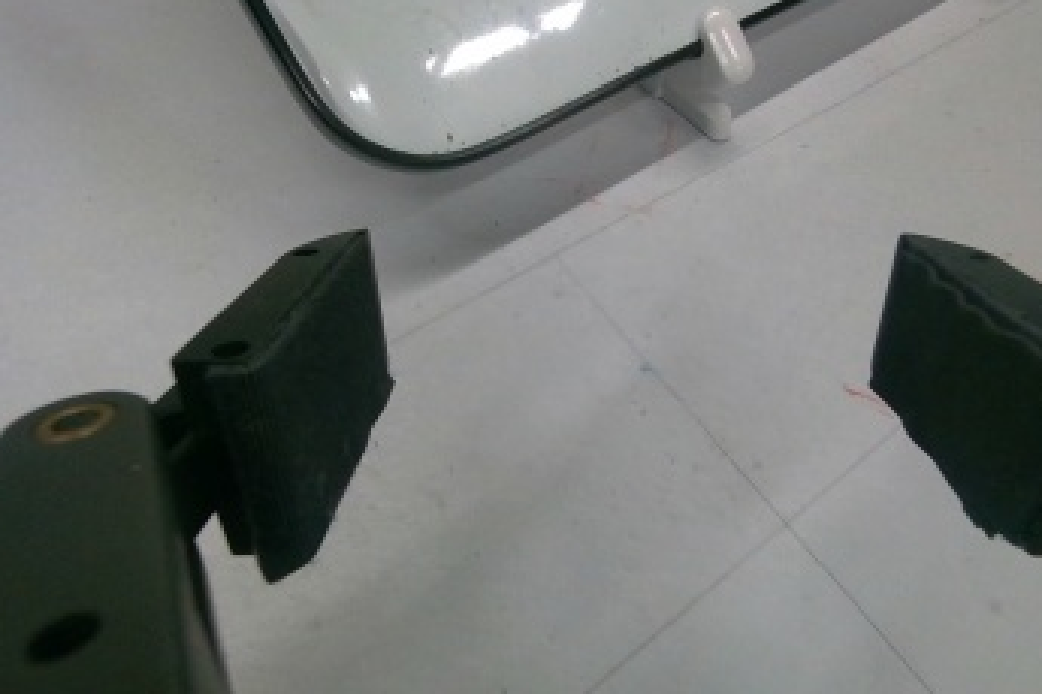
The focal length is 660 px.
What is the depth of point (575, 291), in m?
0.182
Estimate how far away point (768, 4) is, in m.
0.204
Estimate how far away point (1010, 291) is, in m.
0.083
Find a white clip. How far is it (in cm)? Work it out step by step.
Pixel: (687, 85)
Edges: (683, 117), (743, 38)
Size in the image = √((743 − 683)² + (117 − 38)²) = 99 px
True size ≈ 3.2 cm
Distance = focal length × true size / size in the image = 660 × 3.2 / 99 = 21.3 cm
